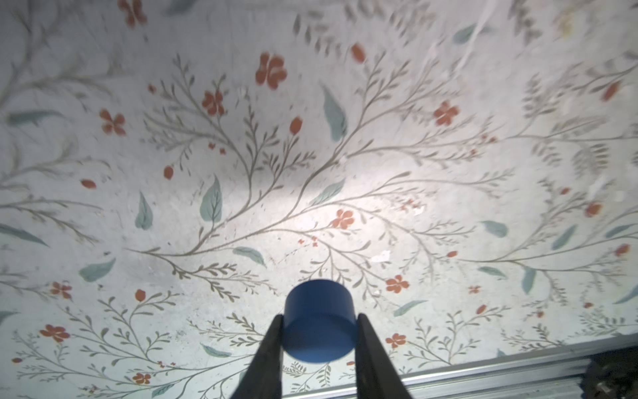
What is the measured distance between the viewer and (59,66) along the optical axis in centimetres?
11.5

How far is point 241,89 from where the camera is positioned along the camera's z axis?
0.408 feet

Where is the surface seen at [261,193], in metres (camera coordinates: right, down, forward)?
(-0.038, -0.004, 0.147)

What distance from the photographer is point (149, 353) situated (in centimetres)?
19.6

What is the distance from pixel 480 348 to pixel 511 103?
0.705 feet

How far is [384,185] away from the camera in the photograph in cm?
15.1

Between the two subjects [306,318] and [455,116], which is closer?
[306,318]

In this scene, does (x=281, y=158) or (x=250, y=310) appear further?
(x=250, y=310)

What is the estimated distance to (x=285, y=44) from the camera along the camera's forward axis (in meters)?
0.12

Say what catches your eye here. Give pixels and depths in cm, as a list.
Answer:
- dark blue round disc (319, 324): 8.2 cm
- aluminium rail (483, 373): 23.8 cm

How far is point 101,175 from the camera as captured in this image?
13.7 centimetres

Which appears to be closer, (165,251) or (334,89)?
(334,89)

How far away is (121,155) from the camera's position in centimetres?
13.3

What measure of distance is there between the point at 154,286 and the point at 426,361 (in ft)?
0.84

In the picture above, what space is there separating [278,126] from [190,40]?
58 mm

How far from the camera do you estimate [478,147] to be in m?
0.14

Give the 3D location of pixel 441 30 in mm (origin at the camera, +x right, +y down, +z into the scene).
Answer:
(65, -85, 120)

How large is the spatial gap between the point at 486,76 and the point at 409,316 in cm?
17.9
